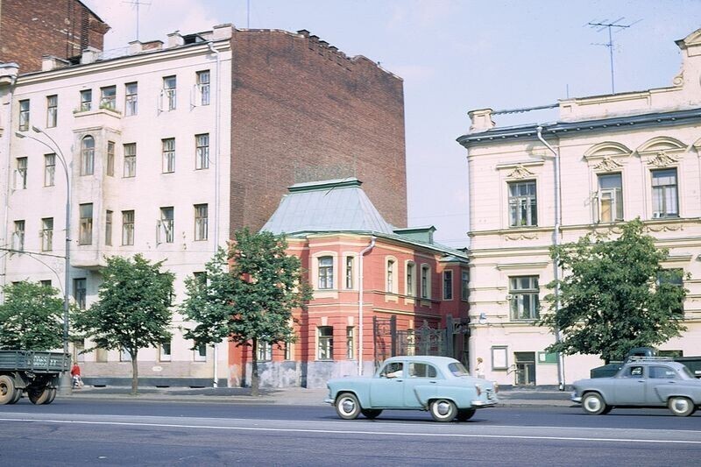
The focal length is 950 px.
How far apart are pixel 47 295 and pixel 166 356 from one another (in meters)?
6.84

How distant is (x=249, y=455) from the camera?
14.6m

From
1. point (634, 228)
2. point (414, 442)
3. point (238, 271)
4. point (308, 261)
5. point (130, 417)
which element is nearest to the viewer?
point (414, 442)

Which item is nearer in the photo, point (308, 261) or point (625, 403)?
point (625, 403)

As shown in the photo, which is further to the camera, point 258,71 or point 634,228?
point 258,71

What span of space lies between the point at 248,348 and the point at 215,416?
24440 mm

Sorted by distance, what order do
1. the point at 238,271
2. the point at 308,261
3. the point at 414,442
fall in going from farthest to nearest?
the point at 308,261
the point at 238,271
the point at 414,442

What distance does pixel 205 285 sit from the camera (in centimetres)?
4072

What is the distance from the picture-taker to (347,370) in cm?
4512

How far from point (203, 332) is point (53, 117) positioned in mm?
21122

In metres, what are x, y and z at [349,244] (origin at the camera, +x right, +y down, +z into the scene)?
(-0.06, 0.55, 46.38)

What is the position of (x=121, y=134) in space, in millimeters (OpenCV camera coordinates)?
(-12480, -5393, 52000)

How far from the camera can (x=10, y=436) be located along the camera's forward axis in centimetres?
1772

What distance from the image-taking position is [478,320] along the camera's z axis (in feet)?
135

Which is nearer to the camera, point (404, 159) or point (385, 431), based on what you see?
point (385, 431)

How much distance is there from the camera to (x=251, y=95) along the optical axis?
50312 millimetres

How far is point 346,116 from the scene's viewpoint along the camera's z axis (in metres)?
58.1

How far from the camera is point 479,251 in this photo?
41188mm

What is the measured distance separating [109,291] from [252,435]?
26.0 metres

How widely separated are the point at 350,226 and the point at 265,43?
37.0ft

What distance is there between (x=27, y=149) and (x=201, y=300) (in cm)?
2123

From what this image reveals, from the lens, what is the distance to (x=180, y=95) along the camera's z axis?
5034cm

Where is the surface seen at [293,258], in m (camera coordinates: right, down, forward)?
(-2.42, 1.07, 40.19)
